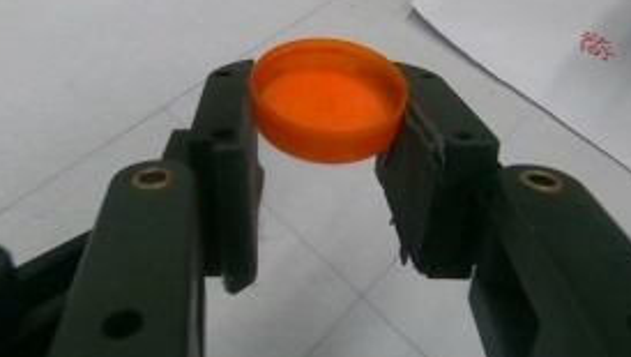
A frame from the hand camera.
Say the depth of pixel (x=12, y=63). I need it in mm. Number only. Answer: 168
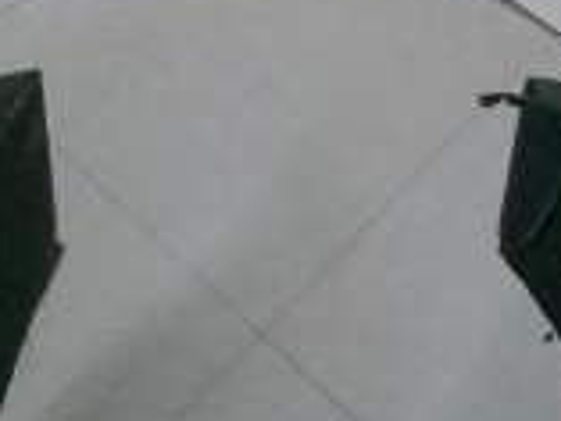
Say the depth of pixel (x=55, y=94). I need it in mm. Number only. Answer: 157
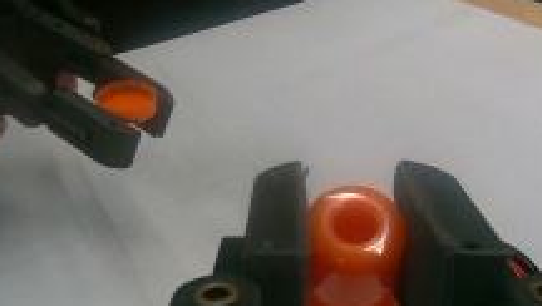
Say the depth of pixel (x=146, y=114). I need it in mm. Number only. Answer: 247
